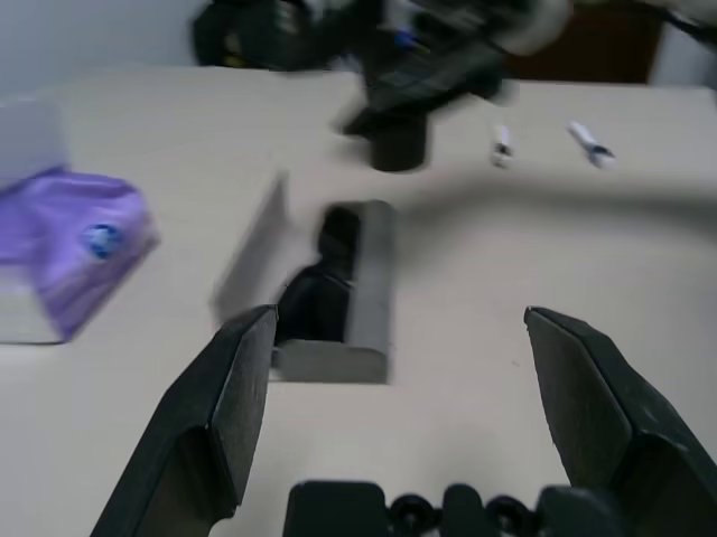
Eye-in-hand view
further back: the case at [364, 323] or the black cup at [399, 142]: the black cup
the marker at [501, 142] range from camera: 463 millimetres
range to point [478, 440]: 192 millimetres
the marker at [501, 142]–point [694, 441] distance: 435 millimetres
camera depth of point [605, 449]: 80 millimetres
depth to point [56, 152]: 297 millimetres
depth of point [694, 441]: 70 millimetres
